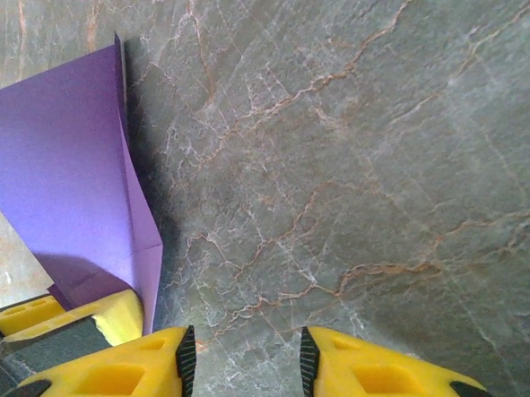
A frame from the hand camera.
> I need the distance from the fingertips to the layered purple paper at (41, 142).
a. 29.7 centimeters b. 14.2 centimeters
b.
